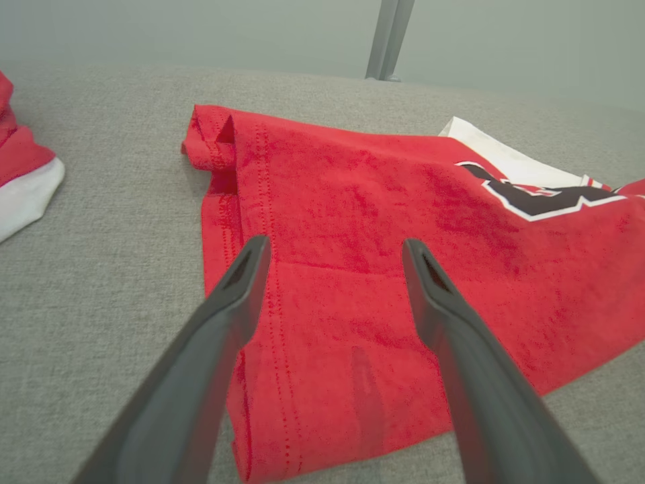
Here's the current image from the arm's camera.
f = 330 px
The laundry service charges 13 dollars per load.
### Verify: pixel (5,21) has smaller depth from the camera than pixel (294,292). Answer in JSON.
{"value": false}

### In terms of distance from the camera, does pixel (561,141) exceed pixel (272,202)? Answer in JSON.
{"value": true}

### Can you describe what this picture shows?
Two dark gripper fingers are positioned over a red garment with a black and white design, lying on a textured grey surface with part of another red and white cloth at the left edge.

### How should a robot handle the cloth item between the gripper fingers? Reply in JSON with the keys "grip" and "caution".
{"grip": "pinch a fold or edge of the fabric gently", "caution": "lift slowly to avoid stretching or snagging the cloth"}

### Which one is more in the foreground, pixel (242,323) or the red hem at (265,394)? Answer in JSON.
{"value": "pixel (242,323)"}

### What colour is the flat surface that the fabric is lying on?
The surface is grey.

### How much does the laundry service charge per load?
13 dollars

